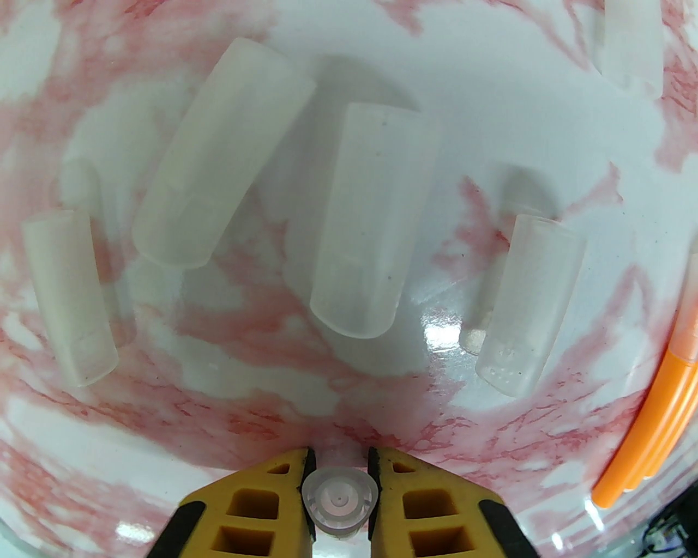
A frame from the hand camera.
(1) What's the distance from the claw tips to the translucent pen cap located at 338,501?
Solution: 26 mm.
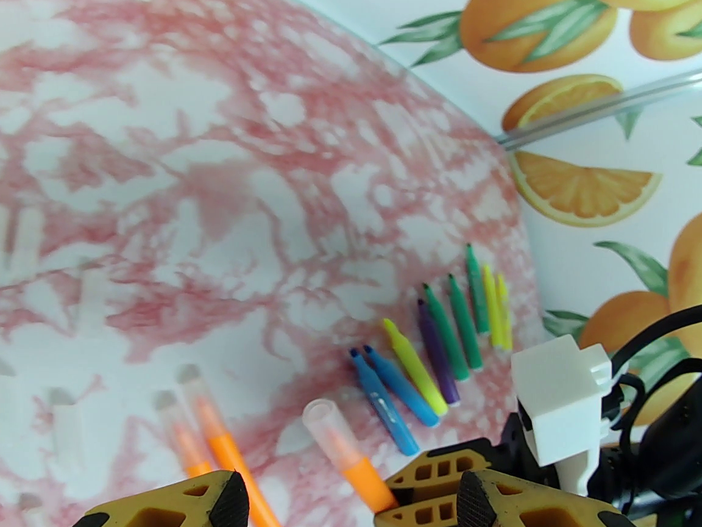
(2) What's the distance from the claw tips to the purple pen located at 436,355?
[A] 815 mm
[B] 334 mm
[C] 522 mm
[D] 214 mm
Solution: B
